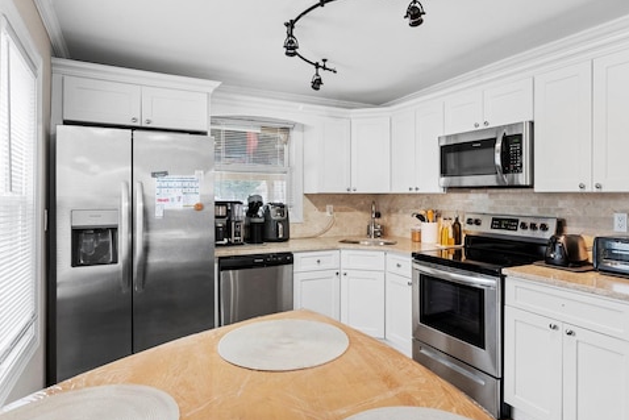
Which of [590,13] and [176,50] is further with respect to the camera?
[176,50]

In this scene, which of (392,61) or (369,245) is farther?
(369,245)

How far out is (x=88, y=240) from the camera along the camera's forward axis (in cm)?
263

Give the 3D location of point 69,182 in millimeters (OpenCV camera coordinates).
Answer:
(-1531, -178, 2550)

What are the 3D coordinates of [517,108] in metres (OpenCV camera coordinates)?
(1.41, -0.70, 2.71)

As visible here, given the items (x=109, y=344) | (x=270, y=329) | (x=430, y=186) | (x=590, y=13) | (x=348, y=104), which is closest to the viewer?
(x=270, y=329)

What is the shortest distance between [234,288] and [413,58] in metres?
2.26

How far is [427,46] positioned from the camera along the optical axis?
2.74 metres

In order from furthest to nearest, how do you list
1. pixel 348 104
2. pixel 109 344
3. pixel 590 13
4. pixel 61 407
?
pixel 348 104 → pixel 109 344 → pixel 590 13 → pixel 61 407

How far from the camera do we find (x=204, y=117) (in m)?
3.17

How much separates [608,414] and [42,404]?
2.38 m

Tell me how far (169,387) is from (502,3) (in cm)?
234

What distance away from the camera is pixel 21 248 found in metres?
2.06

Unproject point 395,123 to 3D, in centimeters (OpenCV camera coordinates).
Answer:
(81, -87, 393)

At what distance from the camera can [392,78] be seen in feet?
11.5

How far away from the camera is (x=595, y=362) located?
2.02 meters

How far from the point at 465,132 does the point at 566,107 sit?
31.0 inches

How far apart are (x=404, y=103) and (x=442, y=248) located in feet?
4.57

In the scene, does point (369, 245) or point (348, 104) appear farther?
point (348, 104)

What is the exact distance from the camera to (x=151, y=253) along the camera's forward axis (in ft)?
9.10

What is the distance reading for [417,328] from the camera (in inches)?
125

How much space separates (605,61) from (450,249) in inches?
66.5

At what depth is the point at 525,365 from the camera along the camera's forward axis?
2.37 metres
